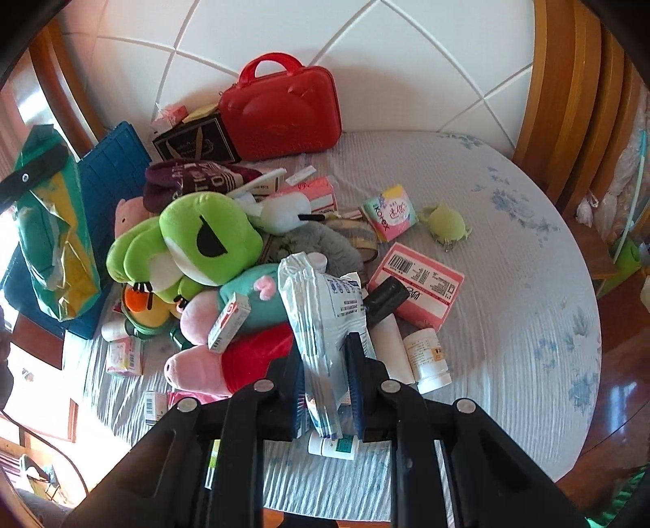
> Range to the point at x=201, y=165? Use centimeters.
30.7 centimeters
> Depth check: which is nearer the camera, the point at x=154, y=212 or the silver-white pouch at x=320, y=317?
the silver-white pouch at x=320, y=317
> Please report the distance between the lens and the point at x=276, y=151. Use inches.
23.7 inches
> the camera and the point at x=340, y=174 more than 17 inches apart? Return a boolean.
true
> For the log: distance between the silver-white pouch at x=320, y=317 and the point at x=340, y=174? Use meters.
0.516 meters
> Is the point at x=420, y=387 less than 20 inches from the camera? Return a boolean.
true
